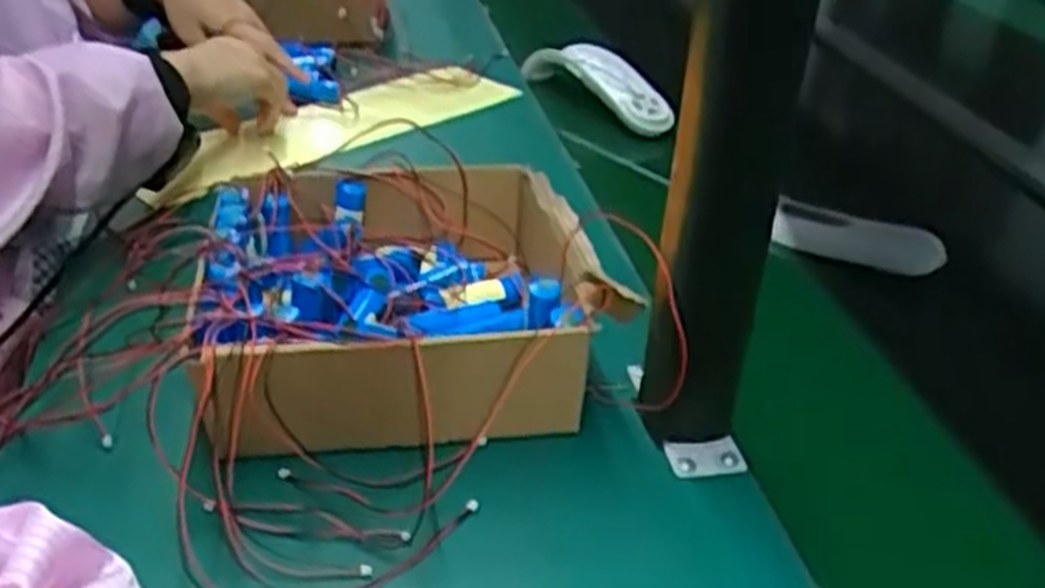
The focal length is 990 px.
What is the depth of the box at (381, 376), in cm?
58.0
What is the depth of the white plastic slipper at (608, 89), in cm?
94.5
